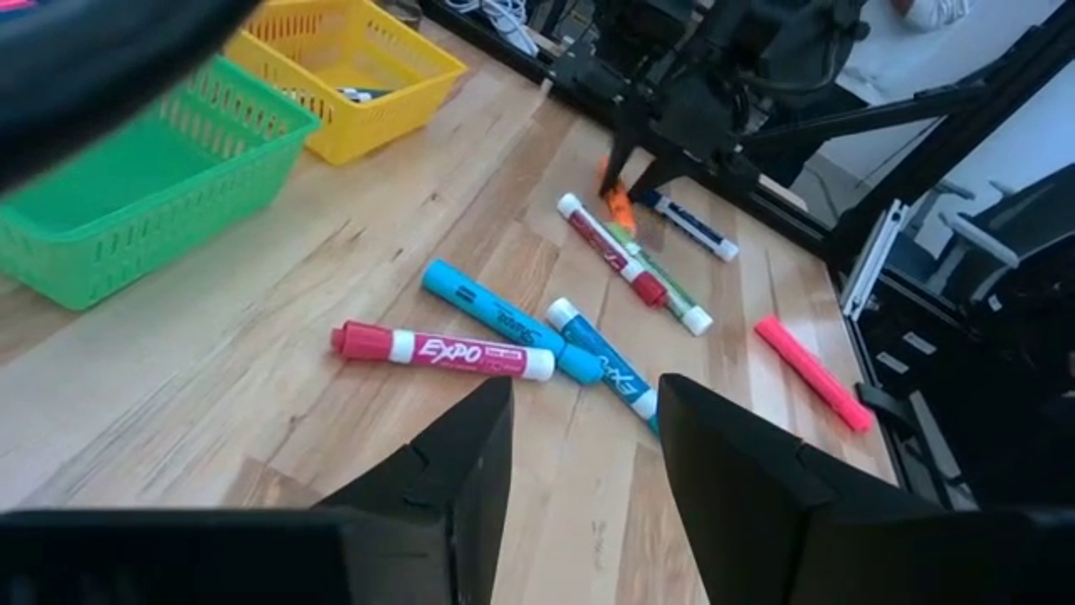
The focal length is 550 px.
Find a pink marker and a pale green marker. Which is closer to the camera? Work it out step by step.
Pink marker: pixel (363, 341), depth ~ 26.7 cm
Pale green marker: pixel (692, 316), depth ~ 42.9 cm
Comparison: 26.7 < 42.9
Closer: pink marker
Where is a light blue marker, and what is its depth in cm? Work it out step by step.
Pixel: (445, 283)
Edge pixels: (427, 270), (601, 376)
Size in the image = sqrt((601 - 427)**2 + (376 - 270)**2) = 204 px
Actual size ~ 12.2 cm
Depth = focal length * actual size / size in the image = 550 * 12.2 / 204 = 32.9 cm
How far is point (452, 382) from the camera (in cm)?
29.1
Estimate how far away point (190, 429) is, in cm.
21.6
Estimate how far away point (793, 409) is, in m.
0.425
